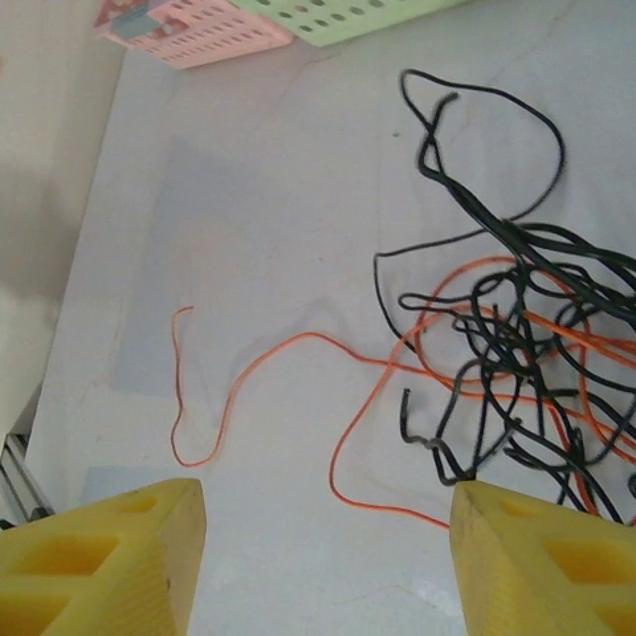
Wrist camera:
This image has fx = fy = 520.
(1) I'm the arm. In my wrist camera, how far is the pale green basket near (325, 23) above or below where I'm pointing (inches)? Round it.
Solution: 4 up
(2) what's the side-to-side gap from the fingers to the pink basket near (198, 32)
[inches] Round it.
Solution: 4 to the left
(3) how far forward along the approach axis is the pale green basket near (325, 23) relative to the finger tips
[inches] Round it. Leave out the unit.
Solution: 10
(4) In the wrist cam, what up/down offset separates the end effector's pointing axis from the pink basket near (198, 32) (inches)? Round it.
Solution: 3 up
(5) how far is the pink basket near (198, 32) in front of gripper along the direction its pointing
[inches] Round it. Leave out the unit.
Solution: 14
